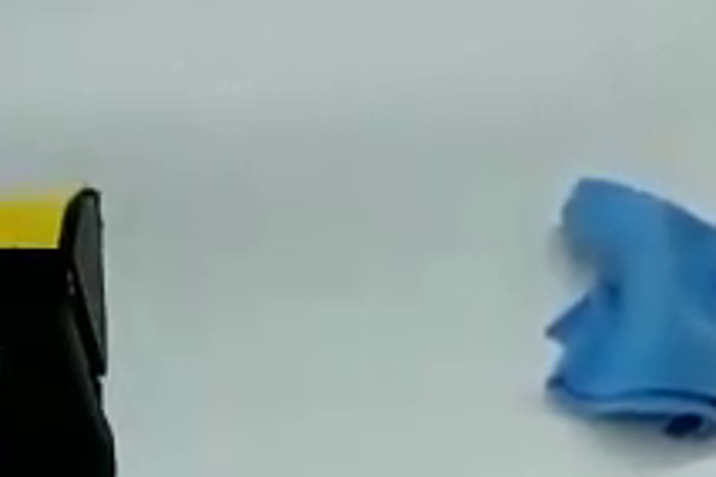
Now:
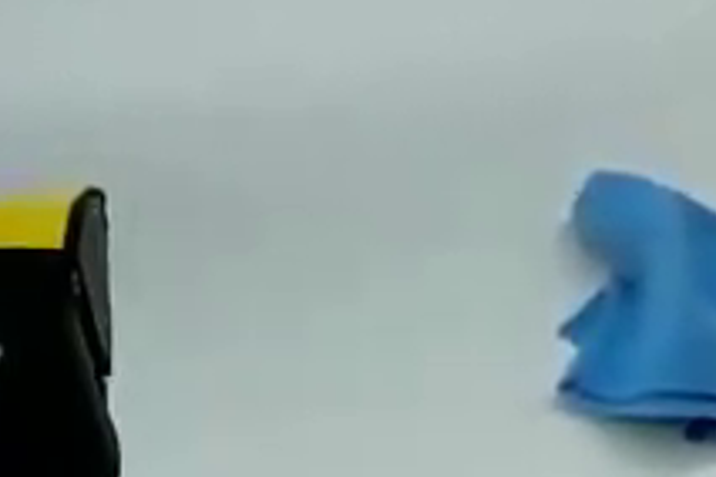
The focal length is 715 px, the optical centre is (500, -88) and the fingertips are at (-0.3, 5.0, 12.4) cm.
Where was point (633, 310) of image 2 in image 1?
[618, 313]
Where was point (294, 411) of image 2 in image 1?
[290, 408]
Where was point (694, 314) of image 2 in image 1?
[677, 316]
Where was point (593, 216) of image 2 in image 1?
[580, 223]
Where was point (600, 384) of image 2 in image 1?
[586, 382]
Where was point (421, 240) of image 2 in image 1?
[415, 245]
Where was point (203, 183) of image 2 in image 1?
[201, 186]
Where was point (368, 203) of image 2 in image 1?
[363, 209]
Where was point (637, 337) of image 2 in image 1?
[622, 338]
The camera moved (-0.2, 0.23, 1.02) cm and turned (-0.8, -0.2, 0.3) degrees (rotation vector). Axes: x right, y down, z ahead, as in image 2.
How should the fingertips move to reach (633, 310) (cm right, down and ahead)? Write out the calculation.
Match in image 1: (618, 313)
Lens distortion: too large to triangulate
Depth by eye: about 22.3 cm
Right of the camera: about 4.7 cm
Down from the camera: about 14.2 cm
From the fingertips = (right, down, depth) - fingertips = (4.7, 14.2, 22.3) - (-0.3, 5.0, 12.4) = (5.0, 9.2, 9.9) cm
Would the fingertips close on that exact spot? no
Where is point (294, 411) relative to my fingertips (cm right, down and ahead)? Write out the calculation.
Match in image 1: (290, 408)
Lens distortion: noticeable, but triangulation still works here
Without the rotation = (290, 408) rotated by (0.8, 0.2, -0.3) degrees = (297, 394)
Disparity in y = 394 - 411 = -17 px
Pixels from centre = 394 - (-88) = 482 px
Depth = (focal length * move down - pixels from centre * move ahead) / disparity = (715 * 0.23 - 482 * 1.02) / (-17) = (164.45 - 491.64) / (-17) = -327.19 / (-17) = 19.2 cm
Right of the camera: about -7.1 cm
Down from the camera: about 17.0 cm
From the fingertips = (right, down, depth) - fingertips = (-7.1, 17.0, 19.2) - (-0.3, 5.0, 12.4) = (-6.8, 12.0, 6.8) cm
Would the fingertips close on that exact spot? no
